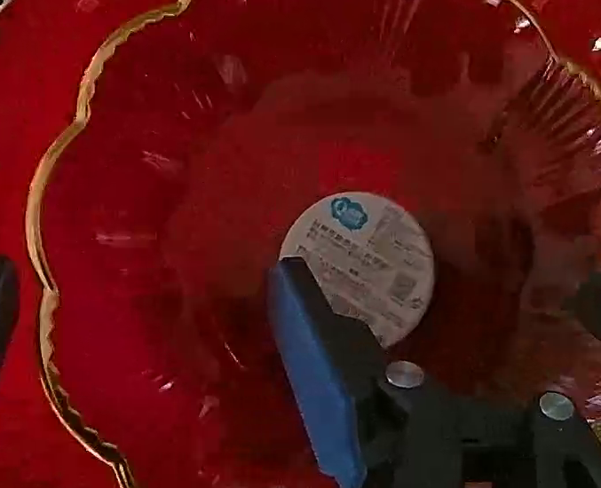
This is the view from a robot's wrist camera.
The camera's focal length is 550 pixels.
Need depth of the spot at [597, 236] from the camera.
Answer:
About 14.1 centimeters
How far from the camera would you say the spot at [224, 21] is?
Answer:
About 12.8 centimeters
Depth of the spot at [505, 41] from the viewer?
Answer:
About 14.1 centimeters
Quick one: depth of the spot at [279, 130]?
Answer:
About 14.3 centimeters
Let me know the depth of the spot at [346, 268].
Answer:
About 13.7 centimeters
